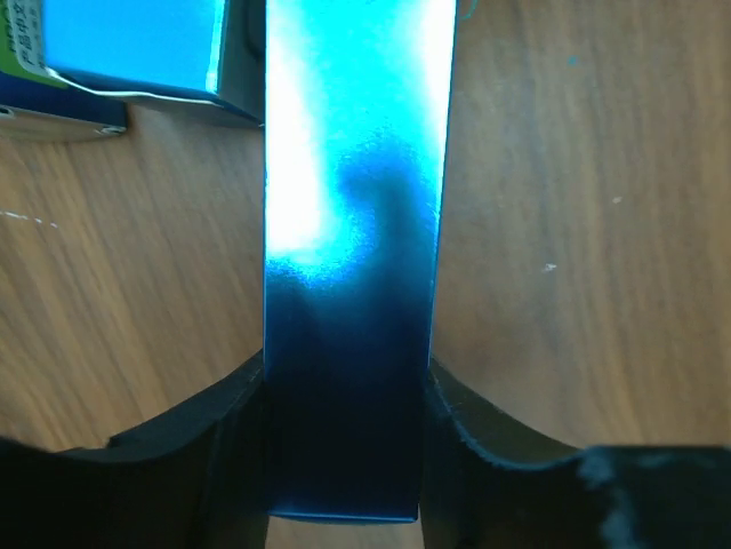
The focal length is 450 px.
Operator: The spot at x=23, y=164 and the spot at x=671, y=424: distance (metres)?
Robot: Just about 0.246m.
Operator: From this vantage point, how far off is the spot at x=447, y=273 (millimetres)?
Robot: Estimated at 152mm.
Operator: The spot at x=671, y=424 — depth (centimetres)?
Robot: That's 16.1cm.
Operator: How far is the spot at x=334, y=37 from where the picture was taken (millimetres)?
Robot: Depth: 94mm.
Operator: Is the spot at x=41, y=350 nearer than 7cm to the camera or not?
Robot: No
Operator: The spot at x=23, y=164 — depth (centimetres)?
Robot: It's about 14.9cm away.
